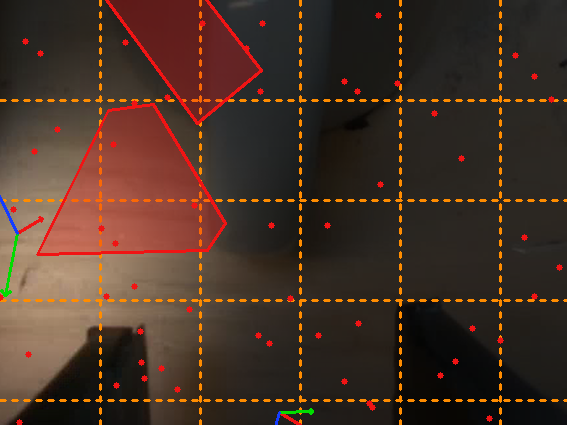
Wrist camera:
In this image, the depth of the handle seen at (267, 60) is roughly eleven centimetres.
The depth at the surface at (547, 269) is eighteen centimetres.
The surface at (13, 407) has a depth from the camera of sixteen centimetres.
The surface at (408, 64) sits nineteen centimetres from the camera.
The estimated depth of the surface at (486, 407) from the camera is ten centimetres.
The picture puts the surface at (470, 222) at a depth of nineteen centimetres.
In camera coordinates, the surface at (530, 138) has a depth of twenty centimetres.
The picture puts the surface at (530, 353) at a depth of eighteen centimetres.
